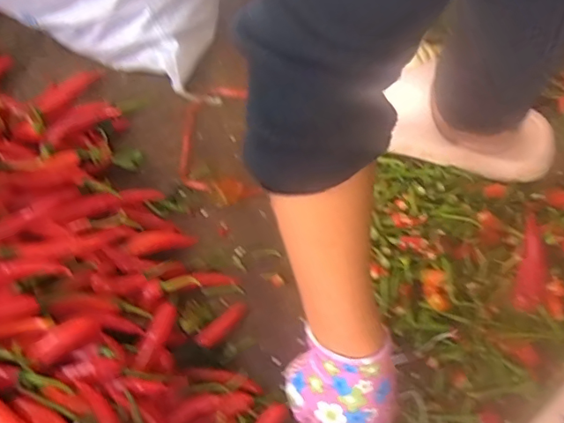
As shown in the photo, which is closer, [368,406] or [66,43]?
[368,406]

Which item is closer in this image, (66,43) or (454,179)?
(454,179)

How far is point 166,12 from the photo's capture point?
61.3cm

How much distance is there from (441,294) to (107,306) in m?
0.311

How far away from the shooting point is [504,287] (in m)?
0.501

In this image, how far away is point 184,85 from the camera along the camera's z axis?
63.6 cm

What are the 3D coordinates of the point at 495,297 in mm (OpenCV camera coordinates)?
(206, 83, 498)

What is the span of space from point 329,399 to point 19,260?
0.923ft

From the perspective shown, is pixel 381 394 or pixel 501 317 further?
pixel 501 317

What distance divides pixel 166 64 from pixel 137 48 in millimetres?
42

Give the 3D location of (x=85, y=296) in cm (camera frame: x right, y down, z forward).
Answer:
(-17.6, 7.6, 47.0)

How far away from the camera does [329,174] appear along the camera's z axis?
0.896 feet

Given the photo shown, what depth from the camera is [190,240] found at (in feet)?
1.761

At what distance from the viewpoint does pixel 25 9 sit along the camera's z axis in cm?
60.2

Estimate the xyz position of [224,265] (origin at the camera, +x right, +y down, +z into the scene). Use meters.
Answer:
(-0.058, 0.055, 0.528)

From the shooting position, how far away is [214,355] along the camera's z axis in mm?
481

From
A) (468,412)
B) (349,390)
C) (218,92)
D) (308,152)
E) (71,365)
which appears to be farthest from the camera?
(218,92)

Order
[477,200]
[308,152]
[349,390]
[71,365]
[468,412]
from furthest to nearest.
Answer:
[477,200]
[468,412]
[71,365]
[349,390]
[308,152]

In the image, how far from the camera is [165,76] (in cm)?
63.5

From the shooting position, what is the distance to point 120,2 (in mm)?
587

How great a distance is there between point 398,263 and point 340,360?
7.87 inches

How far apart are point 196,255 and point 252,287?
6.6cm

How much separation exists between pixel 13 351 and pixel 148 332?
0.347 ft
